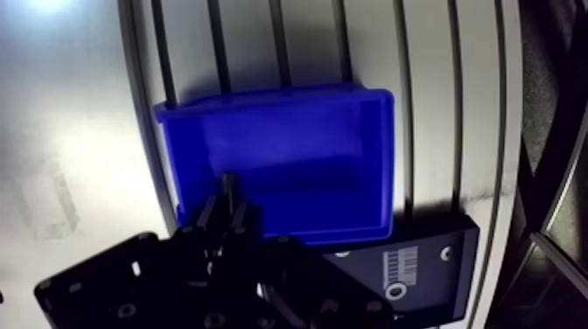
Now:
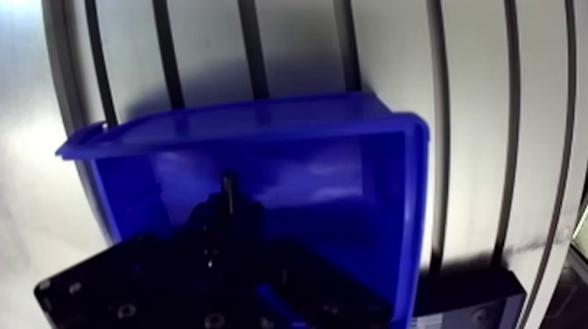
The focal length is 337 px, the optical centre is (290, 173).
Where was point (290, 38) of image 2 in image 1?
[306, 46]
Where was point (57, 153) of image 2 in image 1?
[151, 114]
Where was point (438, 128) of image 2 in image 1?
[404, 106]
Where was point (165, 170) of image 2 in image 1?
[213, 136]
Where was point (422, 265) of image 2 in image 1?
[396, 207]
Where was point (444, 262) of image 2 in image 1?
[415, 206]
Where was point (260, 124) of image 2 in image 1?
[298, 94]
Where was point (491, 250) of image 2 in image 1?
[450, 198]
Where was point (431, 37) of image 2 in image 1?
[399, 45]
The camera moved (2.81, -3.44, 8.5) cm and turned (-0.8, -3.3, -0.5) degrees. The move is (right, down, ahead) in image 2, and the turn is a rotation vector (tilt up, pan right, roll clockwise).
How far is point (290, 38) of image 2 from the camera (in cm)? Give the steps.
Same point in image 1: (306, 46)
Lens distortion: too large to triangulate
Depth: about 16.6 cm
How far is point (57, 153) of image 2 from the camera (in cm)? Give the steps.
Same point in image 1: (151, 114)
Lens distortion: too large to triangulate
Depth: about 12.9 cm
